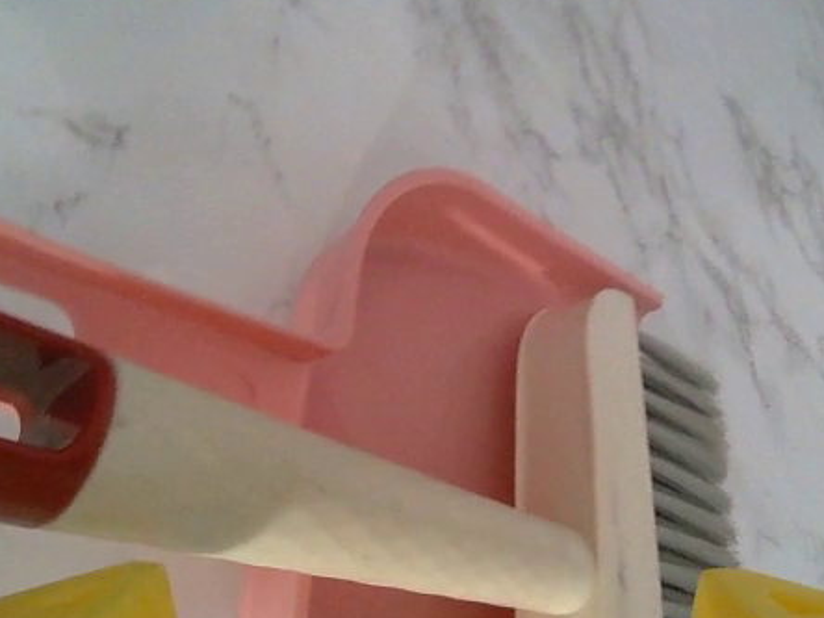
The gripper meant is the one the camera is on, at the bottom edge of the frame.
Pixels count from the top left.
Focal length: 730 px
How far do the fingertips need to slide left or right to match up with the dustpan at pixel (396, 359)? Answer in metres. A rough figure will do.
0.01 metres left.
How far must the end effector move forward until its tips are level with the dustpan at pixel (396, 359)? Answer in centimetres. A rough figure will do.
10 centimetres.
